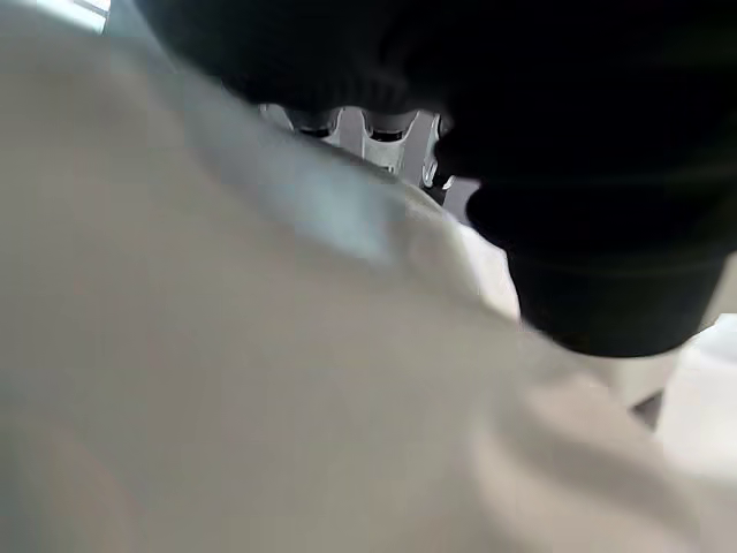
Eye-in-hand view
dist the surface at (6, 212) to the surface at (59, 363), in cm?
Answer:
4.3 cm.
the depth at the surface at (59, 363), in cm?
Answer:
8.6 cm.
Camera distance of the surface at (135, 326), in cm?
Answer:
8.1 cm.
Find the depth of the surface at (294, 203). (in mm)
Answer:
102 mm.
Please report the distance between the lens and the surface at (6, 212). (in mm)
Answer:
93 mm.
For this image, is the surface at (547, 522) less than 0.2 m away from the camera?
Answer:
Yes.
